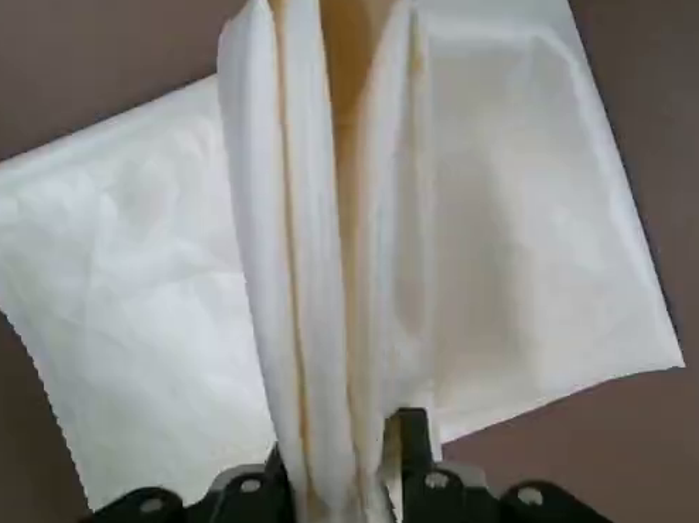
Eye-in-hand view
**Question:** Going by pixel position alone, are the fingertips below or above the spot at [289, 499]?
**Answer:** Above.

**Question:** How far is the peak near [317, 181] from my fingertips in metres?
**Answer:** 0.081 m.

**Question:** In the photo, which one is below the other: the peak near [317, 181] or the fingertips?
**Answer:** The fingertips.

